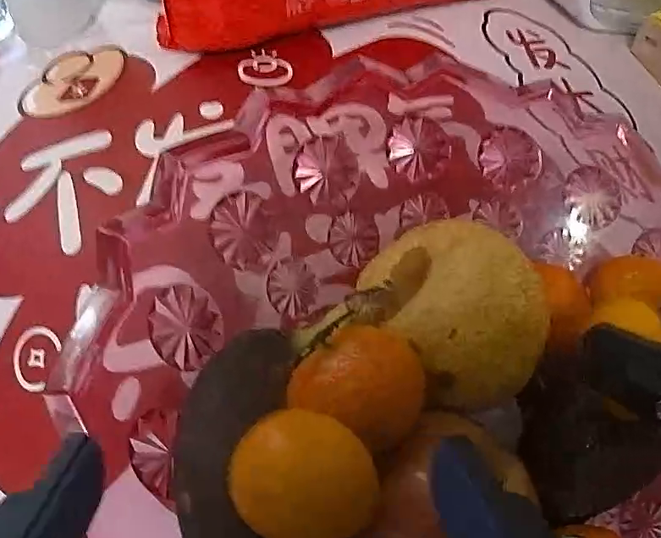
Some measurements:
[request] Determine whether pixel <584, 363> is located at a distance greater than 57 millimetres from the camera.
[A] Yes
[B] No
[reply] [A] Yes
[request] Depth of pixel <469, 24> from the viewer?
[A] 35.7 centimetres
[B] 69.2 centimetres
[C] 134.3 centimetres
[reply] [A] 35.7 centimetres
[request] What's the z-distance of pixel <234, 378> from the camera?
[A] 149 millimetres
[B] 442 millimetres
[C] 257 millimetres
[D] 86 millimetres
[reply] [A] 149 millimetres
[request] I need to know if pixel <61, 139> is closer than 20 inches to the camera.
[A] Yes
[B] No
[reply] [A] Yes
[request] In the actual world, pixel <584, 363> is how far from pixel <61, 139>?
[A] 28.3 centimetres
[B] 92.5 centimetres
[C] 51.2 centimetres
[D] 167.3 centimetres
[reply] [A] 28.3 centimetres
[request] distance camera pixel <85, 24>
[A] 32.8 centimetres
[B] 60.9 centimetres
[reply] [A] 32.8 centimetres
